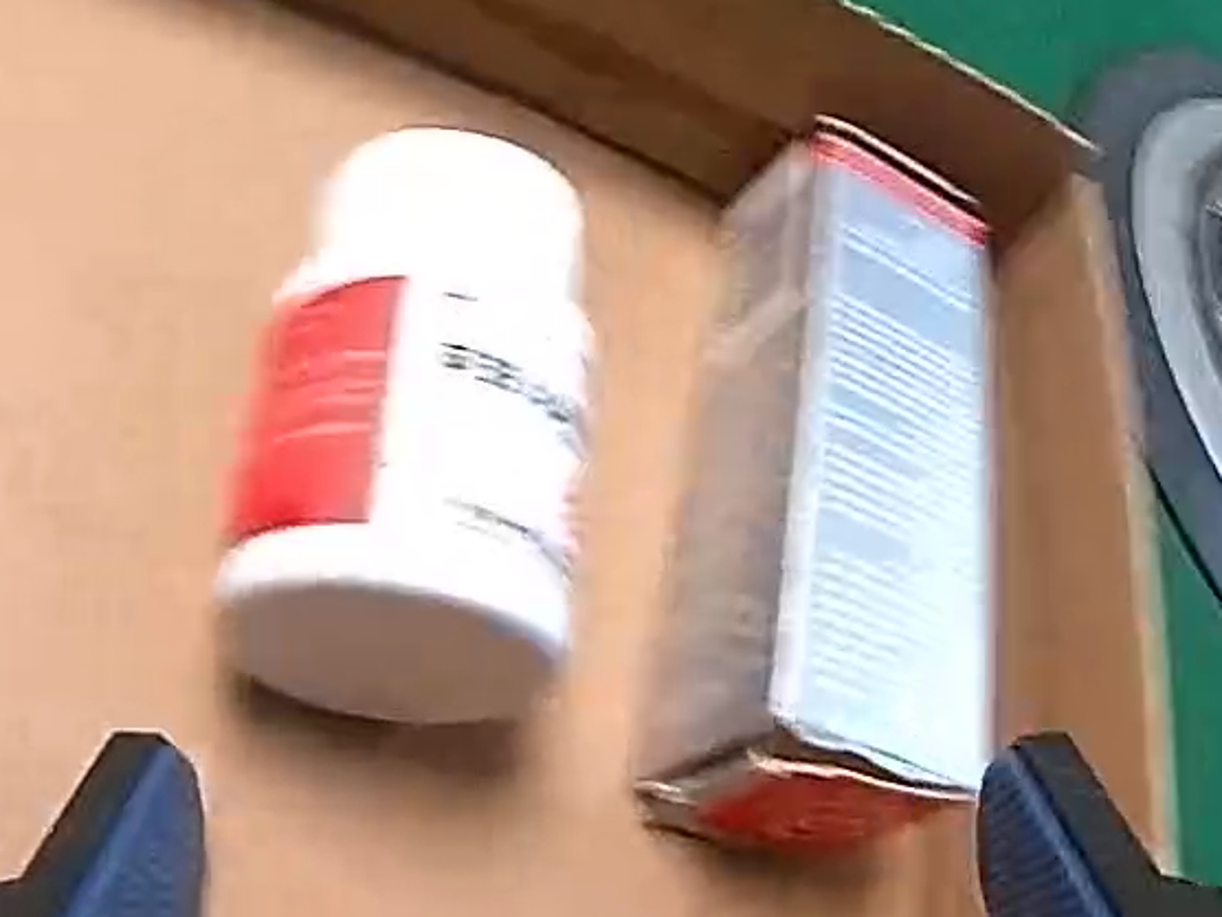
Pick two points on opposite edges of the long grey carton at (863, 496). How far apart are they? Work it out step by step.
Physical size ≈ 3.8 cm
Endpoints: (688, 472), (994, 515)
Size in pixels = √((994 - 688)² + (515 - 472)²) = 309 px
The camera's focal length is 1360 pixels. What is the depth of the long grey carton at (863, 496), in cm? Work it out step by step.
Depth = focal length · physical size / size in pixels = 1360 · 3.8 / 309 = 16.7 cm
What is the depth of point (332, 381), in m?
0.13
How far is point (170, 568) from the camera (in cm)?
14.1
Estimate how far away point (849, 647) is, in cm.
14.0
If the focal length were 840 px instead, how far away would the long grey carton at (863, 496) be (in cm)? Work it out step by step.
Depth = focal length · physical size / size in pixels = 840 · 3.8 / 309 = 10.3 cm
